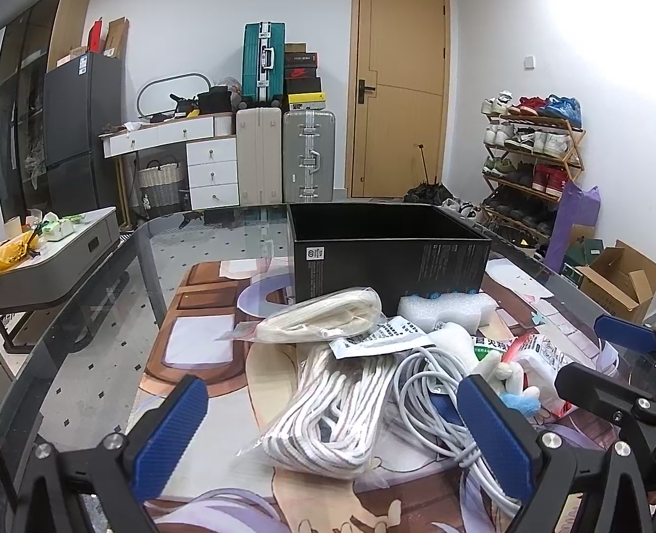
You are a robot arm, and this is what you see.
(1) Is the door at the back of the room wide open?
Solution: No
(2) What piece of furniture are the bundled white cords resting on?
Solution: Table
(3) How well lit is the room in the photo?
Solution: The room is brightly and evenly lit.
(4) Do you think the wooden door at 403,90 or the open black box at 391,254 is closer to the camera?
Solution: the open black box
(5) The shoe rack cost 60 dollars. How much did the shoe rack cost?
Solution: The shoe rack cost 60 dollars.
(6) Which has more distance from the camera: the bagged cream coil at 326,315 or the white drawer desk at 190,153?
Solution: the white drawer desk
